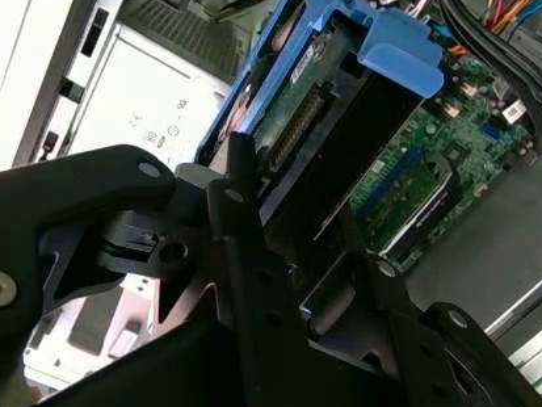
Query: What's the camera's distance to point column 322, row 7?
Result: 140 mm
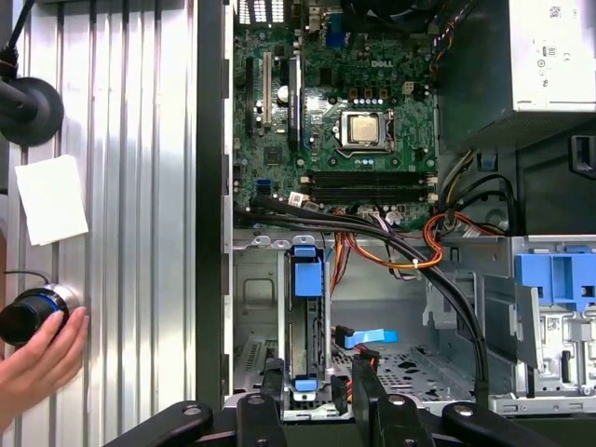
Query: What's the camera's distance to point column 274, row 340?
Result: 432 mm
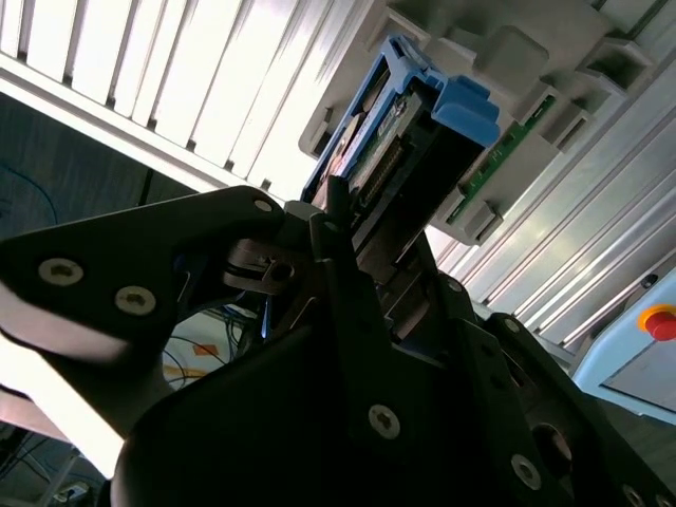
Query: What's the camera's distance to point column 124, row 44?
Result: 356 mm
